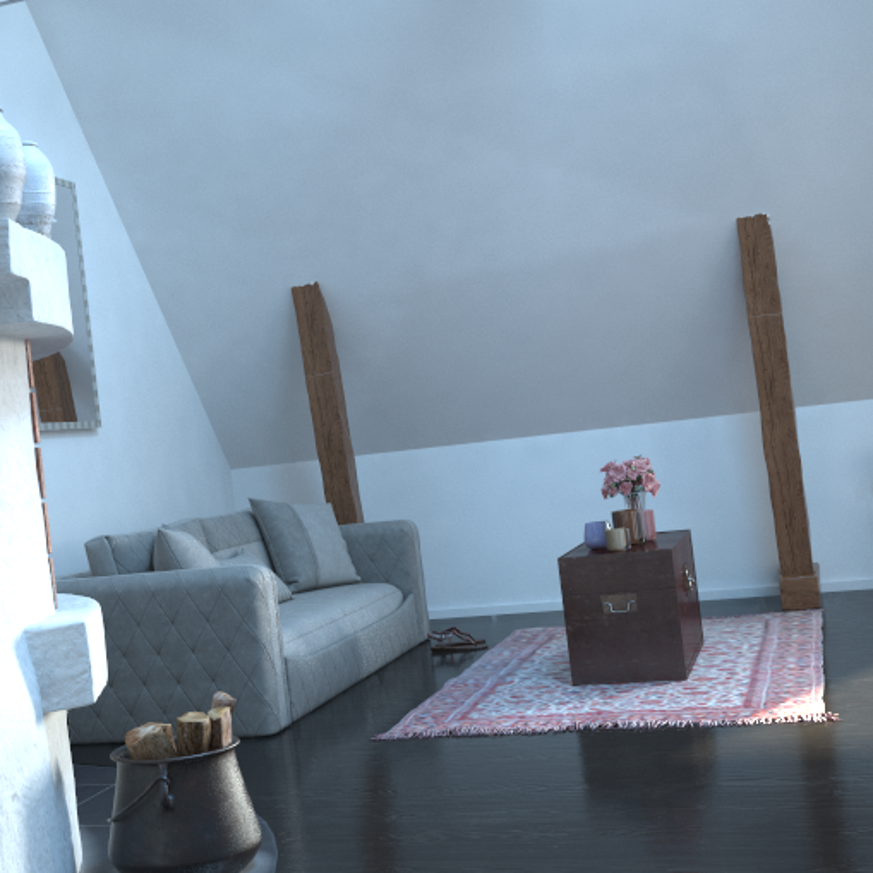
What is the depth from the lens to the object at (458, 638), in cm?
729.8
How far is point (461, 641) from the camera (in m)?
7.094
